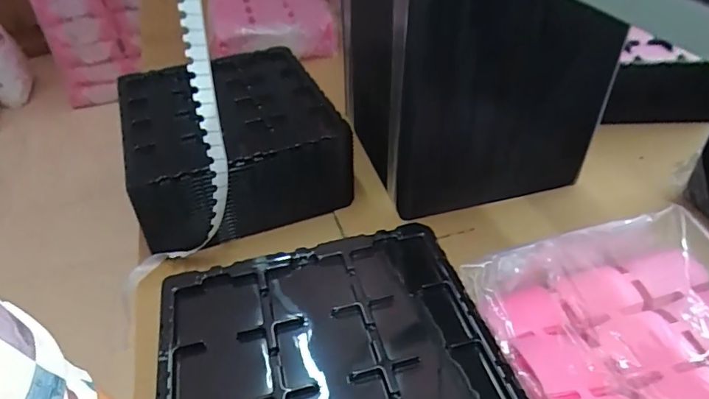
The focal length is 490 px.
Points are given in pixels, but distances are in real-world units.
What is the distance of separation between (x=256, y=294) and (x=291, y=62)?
0.526 m

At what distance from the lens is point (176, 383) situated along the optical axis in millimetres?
490

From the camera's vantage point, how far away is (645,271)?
24.06 inches

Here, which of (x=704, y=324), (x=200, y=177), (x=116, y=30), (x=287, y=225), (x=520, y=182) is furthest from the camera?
(x=116, y=30)

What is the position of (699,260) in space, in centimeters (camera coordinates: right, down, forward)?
(43.0, 7.7, 60.9)

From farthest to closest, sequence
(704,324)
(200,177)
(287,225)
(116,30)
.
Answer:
(116,30) → (287,225) → (200,177) → (704,324)

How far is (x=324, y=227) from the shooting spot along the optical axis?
82.0 centimetres

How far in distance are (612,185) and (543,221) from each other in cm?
14.8

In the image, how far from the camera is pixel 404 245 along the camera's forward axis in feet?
2.030

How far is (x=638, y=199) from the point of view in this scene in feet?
2.813

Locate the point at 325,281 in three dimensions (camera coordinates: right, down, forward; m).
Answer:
(-0.036, 0.103, 0.612)

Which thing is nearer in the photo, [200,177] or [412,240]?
[412,240]

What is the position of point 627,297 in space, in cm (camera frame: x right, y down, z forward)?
(32.9, 11.9, 59.0)

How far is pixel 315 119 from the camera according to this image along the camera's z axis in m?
0.864

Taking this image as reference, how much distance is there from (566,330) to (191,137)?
560mm

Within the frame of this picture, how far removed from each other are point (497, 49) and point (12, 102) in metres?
2.498

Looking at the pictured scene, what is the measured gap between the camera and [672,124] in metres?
0.868

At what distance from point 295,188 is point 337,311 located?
0.876 feet

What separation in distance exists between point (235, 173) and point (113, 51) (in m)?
1.981

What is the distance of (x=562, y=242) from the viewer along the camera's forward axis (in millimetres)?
594

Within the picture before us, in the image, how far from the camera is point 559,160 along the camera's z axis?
3.174 feet

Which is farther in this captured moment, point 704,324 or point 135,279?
point 135,279

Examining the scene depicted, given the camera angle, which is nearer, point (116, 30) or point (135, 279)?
point (135, 279)
